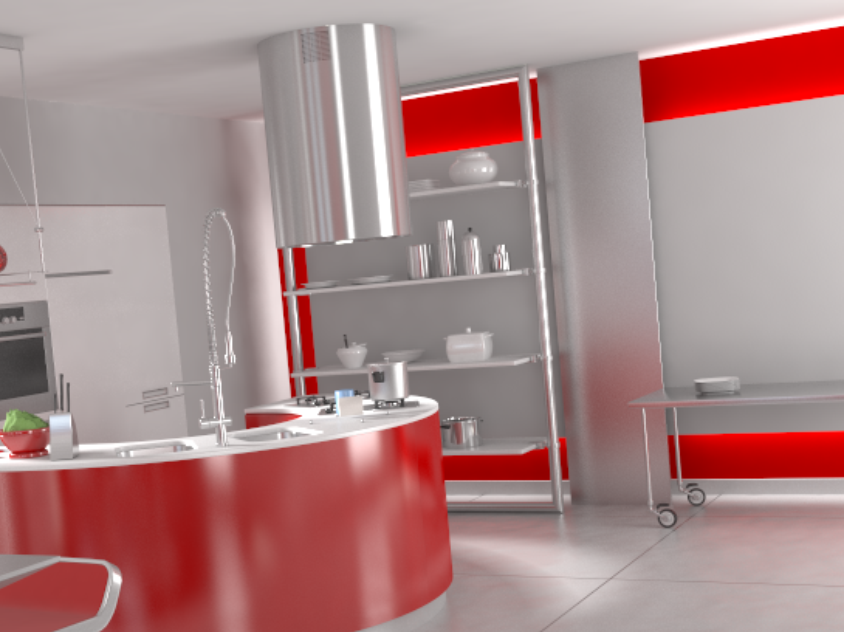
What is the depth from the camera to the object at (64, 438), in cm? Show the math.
Edge pixels: (63, 410), (62, 459)
Actual span parallel to the image plane: about 19.3 cm
Span in pixels = sqrt((63 - 62)^2 + (459 - 410)^2) = 49 px
Focal length: about 1370 px
Depth = focal length * actual span / span in pixels = 1370 * 19.3 / 49 = 539.6 cm
